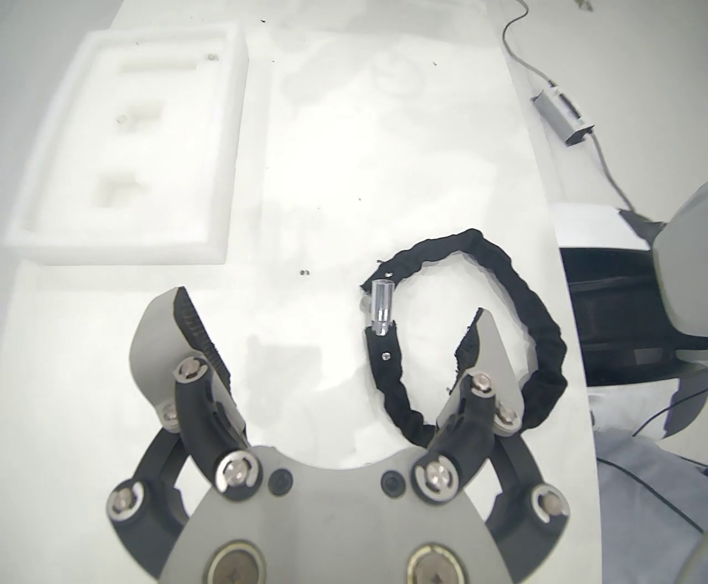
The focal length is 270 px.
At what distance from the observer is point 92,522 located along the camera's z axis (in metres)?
0.20

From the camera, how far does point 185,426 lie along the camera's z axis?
0.07 m

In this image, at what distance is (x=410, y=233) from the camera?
287mm

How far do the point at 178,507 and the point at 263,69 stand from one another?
0.45 meters

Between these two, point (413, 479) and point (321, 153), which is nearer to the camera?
point (413, 479)

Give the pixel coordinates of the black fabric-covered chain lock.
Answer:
(531, 308)

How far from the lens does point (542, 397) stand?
22.8 centimetres

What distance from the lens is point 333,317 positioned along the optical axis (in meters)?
0.26

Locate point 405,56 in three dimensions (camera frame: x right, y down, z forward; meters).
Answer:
(0.094, -0.341, 0.357)

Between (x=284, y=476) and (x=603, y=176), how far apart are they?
168.7 centimetres

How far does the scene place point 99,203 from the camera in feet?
0.80

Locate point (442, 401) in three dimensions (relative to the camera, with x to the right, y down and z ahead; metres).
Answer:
(0.096, 0.097, 0.244)

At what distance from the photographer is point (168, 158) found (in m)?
0.26

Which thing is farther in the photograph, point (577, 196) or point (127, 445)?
point (577, 196)

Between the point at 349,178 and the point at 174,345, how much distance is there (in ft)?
0.88

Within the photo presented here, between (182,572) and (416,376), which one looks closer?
(182,572)

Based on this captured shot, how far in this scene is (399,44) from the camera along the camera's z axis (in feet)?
1.19

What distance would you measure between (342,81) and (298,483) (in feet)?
1.41
